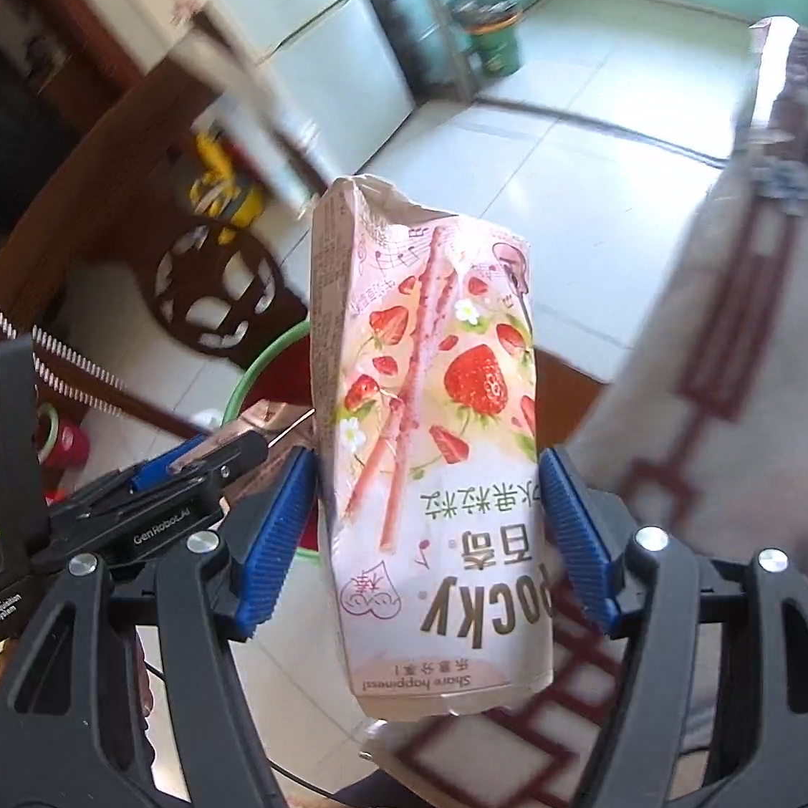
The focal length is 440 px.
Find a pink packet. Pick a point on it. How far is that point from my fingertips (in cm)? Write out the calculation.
Where the fingertips would meet: pixel (432, 462), depth ≈ 12.9 cm
Pink packet: pixel (421, 316), depth ≈ 11.8 cm
Ahead = object depth - fingertip depth = 11.8 - 12.9 = -1.1 cm
Right of the fingertips ≈ -0.3 cm
Down from the fingertips ≈ -4.3 cm
Straight-line distance = sqrt(ahead^2 + right^2 + down^2) = sqrt((-1.1)^2 + (-0.3)^2 + (-4.3)^2) = 4.4 cm
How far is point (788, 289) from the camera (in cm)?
21.7
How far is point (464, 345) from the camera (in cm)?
11.6
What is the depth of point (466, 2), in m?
1.444
